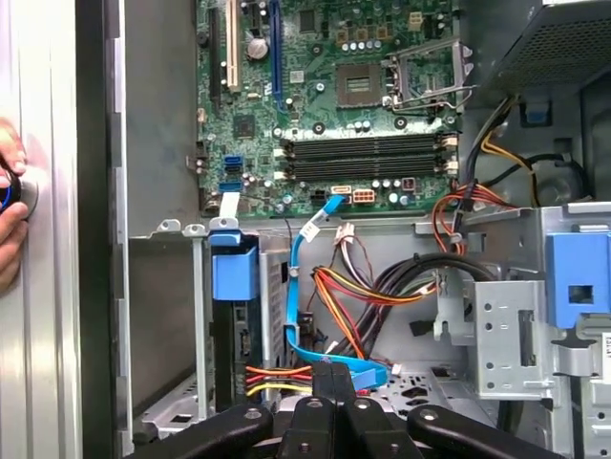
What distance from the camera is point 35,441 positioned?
1.342 ft

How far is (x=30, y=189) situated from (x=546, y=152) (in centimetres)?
52.4

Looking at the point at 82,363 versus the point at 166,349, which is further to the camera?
the point at 166,349

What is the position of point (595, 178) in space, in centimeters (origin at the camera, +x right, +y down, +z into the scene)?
(24.3, -4.7, 31.3)

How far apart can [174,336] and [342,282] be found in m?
0.147

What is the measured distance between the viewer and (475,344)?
0.196m

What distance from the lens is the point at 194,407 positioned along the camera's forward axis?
248mm

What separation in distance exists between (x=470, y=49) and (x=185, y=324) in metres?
0.343

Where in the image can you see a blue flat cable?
[294,288]

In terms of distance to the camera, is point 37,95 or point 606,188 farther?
point 37,95

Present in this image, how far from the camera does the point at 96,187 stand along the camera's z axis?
213mm

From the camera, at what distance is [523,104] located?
0.337m

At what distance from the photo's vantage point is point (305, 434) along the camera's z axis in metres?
0.092

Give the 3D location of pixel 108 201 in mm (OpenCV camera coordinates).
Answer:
(-112, -19, 214)

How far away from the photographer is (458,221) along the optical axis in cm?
31.8

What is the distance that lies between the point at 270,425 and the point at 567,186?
34.0 cm

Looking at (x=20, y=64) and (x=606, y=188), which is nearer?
(x=606, y=188)

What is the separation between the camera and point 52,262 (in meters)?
0.411
